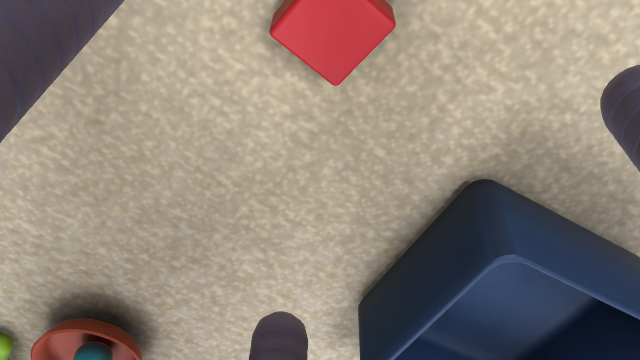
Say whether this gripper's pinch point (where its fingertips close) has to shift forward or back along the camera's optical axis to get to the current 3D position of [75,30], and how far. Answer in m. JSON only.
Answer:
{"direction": "back", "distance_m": 0.060}

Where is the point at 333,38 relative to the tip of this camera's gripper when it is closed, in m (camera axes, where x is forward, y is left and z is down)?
(0.057, 0.001, -0.040)

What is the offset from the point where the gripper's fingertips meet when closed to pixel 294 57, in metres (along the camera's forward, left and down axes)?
(0.080, 0.015, -0.039)

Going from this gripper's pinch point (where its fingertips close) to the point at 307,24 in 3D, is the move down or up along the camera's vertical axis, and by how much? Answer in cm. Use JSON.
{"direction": "up", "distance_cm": 4.4}

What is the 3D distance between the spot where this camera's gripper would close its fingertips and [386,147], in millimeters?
107

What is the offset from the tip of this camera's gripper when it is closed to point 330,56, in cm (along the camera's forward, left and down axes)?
(6.1, 0.2, -3.5)

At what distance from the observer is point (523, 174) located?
25.2 cm

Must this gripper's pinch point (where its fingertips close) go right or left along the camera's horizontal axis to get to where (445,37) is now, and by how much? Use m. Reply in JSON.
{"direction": "right", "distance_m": 0.042}

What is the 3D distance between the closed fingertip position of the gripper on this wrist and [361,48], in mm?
70

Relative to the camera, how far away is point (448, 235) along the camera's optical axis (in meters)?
0.246

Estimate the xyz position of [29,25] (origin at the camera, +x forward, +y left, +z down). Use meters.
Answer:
(0.069, 0.035, -0.019)

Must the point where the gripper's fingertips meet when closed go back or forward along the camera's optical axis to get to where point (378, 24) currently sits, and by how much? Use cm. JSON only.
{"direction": "forward", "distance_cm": 5.3}

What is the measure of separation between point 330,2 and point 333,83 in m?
0.030

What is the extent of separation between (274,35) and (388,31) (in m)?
0.039

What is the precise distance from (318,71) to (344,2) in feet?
0.087

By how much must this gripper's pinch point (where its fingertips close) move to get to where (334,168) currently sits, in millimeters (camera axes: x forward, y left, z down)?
(111, -1, 3)

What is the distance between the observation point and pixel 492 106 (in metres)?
0.232

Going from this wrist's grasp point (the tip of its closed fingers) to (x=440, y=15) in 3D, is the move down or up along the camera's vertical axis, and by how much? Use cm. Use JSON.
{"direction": "up", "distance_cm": 5.2}

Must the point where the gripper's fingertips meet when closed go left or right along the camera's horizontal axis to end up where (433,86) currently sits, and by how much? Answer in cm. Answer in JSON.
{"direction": "right", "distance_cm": 4.0}

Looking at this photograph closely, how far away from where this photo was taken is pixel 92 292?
30.3cm
